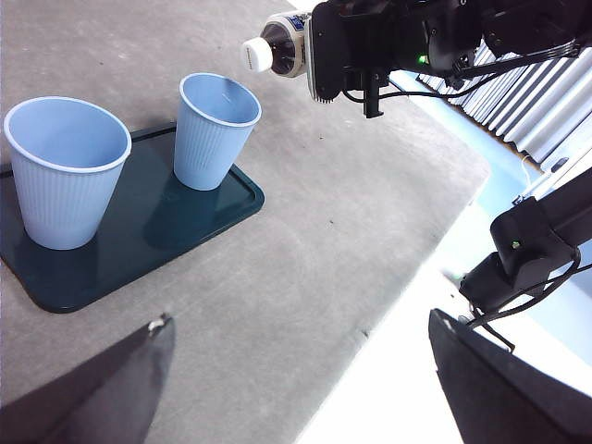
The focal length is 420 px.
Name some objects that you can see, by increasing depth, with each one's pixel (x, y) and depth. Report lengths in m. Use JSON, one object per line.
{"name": "light blue plastic cup", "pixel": [68, 155], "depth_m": 0.357}
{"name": "black tray", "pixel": [151, 218], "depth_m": 0.423}
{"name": "light blue plastic cup", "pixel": [217, 115], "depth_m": 0.473}

